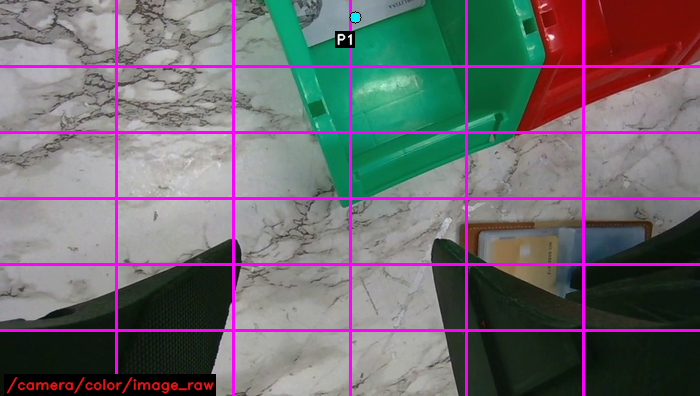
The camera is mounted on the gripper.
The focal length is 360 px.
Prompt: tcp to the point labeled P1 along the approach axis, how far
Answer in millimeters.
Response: 159 mm forward.

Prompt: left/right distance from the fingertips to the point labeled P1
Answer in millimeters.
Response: Best guess: 10 mm right.

